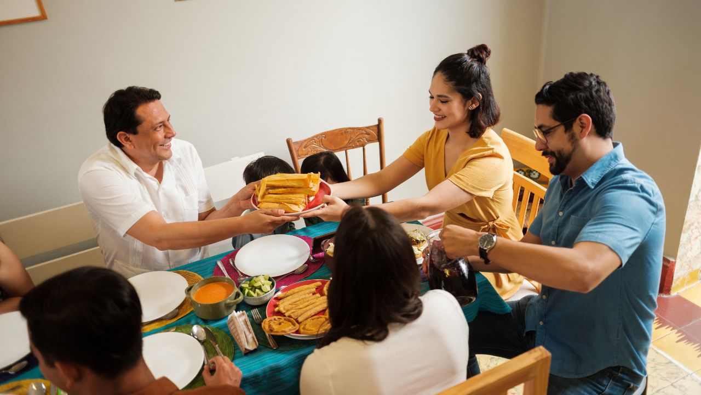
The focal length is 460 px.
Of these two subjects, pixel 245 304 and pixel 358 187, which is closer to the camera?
pixel 245 304

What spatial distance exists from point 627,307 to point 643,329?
0.29ft

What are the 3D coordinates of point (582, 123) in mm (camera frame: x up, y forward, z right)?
(237, 1456, 741)

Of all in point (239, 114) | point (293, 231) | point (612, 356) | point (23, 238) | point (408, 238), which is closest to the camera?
point (408, 238)

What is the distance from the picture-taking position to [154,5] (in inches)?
101

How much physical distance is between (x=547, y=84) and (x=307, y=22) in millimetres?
1867

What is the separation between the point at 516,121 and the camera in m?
3.88

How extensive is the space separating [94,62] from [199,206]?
1031mm

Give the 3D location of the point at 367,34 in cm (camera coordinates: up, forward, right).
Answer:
(113, 316, 12)

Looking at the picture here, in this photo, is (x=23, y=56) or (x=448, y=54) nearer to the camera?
(x=23, y=56)

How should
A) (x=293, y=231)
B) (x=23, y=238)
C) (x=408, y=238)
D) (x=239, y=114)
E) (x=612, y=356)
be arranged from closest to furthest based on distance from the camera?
(x=408, y=238) → (x=612, y=356) → (x=293, y=231) → (x=23, y=238) → (x=239, y=114)

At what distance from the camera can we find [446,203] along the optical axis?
1930mm

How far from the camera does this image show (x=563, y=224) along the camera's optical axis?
1.56 meters

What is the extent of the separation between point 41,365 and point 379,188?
66.3 inches

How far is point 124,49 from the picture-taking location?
258 centimetres

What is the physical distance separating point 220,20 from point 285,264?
1732 mm

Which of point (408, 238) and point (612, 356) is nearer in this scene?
point (408, 238)

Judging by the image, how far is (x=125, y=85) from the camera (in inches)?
104

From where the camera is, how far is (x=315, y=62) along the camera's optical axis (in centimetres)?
308

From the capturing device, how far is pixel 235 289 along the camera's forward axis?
151 centimetres

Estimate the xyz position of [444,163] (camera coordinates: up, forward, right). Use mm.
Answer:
(168, 2240, 464)

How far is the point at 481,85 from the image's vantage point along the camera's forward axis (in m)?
1.98

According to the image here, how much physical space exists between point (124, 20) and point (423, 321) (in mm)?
2380
